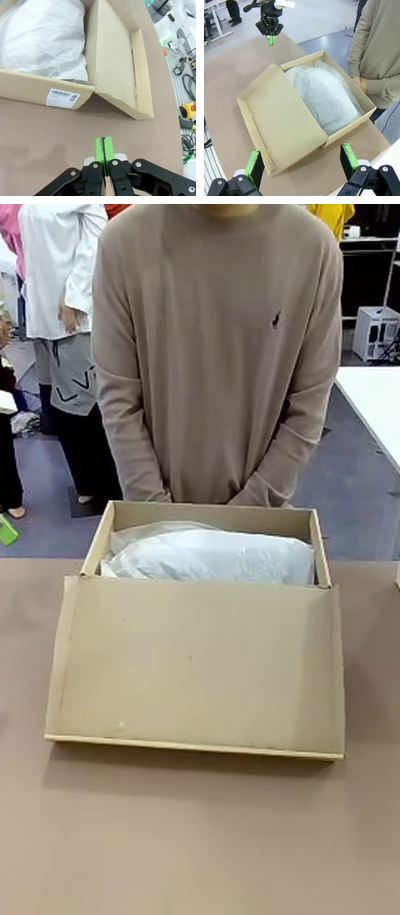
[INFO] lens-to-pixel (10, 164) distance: 23.3 centimetres
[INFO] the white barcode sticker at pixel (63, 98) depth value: 25.4 centimetres
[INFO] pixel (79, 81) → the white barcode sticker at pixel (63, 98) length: 4.0 centimetres
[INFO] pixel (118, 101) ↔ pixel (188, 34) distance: 122.1 centimetres
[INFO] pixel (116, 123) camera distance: 36.6 centimetres
